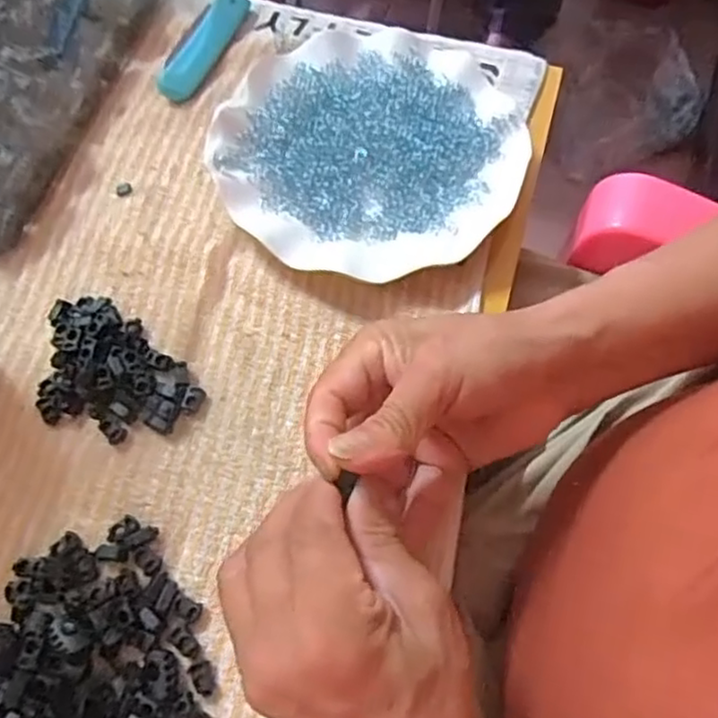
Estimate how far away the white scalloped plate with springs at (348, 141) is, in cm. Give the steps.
Endpoints: (203, 157), (531, 157)
Real size ≈ 20.3 cm
Size in the image = 531 − 203 = 328 px
Focal length ≈ 690 px
Depth = focal length × real size / size in the image = 690 × 20.3 / 328 = 42.7 cm
